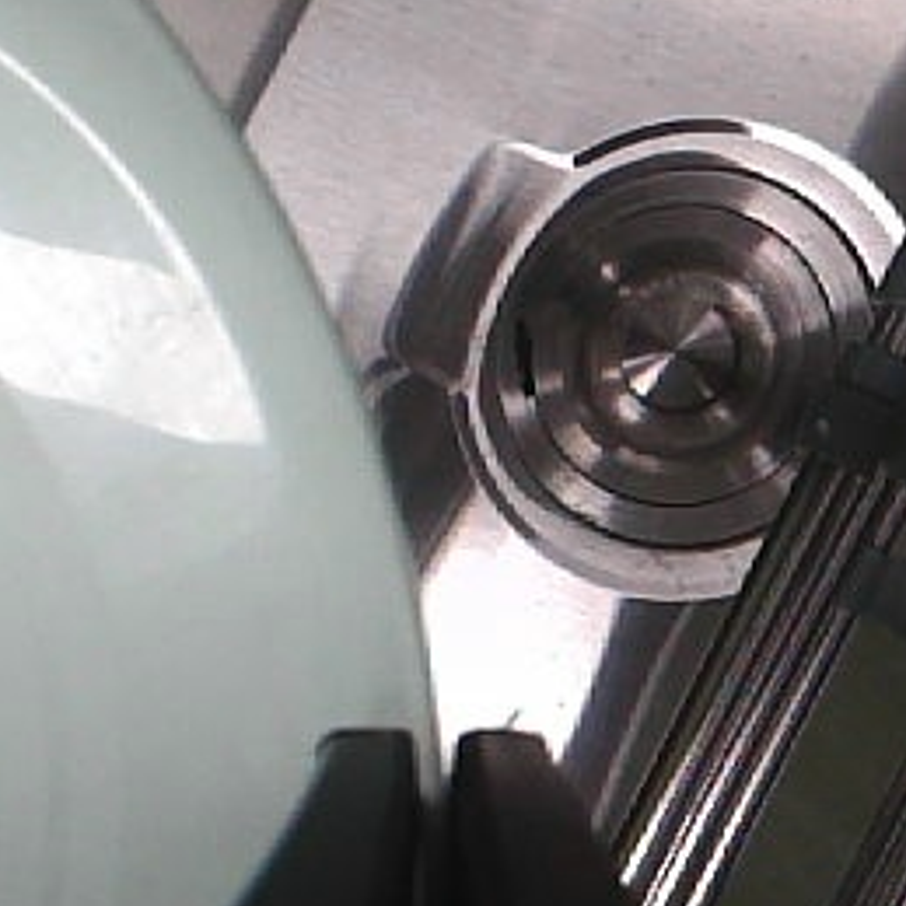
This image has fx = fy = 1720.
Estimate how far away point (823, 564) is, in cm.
28.8
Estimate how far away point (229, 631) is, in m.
0.136
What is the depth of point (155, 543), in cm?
14.2
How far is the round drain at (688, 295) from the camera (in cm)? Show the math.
Real size ~ 13.7 cm
Edges: (566, 558), (765, 130)
Size in pixels = sqrt((765 - 566)**2 + (558 - 130)**2) = 472 px
Distance = focal length * real size / size in pixels = 1720 * 13.7 / 472 = 49.9 cm
